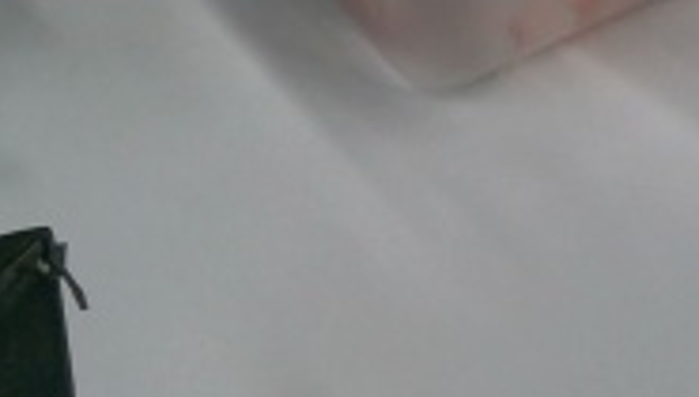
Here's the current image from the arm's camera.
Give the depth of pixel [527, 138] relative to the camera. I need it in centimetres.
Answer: 26.3
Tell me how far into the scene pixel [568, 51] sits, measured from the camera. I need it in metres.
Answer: 0.286
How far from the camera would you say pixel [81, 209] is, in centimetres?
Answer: 25.2
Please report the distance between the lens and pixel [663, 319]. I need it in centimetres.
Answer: 22.2
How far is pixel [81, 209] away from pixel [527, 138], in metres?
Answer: 0.140
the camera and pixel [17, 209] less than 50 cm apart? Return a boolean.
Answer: True
